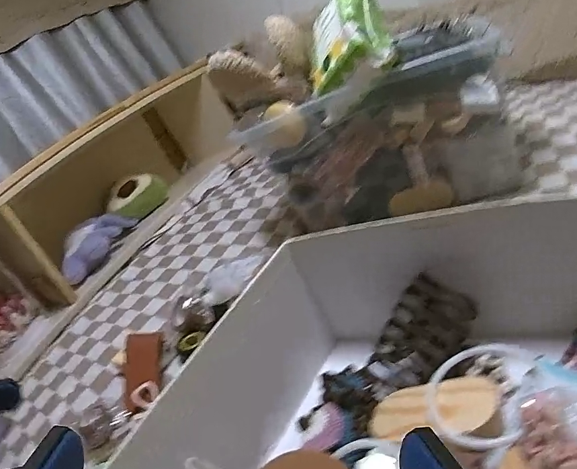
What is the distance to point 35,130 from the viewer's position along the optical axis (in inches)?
39.97

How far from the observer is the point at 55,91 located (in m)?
1.067

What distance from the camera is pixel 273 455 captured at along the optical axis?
0.300 m

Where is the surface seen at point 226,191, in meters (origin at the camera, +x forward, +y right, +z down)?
(0.966, -0.142, -0.103)

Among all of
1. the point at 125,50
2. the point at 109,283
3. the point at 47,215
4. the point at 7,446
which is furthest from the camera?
the point at 125,50

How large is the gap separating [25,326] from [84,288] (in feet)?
0.503

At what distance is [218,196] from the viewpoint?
963 millimetres

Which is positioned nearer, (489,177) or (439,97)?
(439,97)

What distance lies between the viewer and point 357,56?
1.389 ft

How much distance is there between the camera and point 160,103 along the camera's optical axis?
126.3cm

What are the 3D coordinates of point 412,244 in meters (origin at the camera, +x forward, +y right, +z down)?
(0.301, 0.093, 0.005)

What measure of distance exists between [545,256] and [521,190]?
0.272m

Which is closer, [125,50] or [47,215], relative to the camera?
[47,215]

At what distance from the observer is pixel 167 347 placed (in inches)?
19.65

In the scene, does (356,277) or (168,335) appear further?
(168,335)

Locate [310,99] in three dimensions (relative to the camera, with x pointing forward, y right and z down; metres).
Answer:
(0.504, 0.030, -0.170)

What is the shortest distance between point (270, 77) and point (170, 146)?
881mm

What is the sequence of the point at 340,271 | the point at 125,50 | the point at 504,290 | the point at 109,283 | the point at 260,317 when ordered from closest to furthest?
the point at 504,290 < the point at 260,317 < the point at 340,271 < the point at 109,283 < the point at 125,50

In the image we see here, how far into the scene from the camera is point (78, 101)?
1127mm

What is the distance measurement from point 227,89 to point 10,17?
973mm

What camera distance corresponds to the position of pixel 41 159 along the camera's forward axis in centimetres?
72.5

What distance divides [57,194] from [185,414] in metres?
0.917

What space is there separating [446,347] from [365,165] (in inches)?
12.14
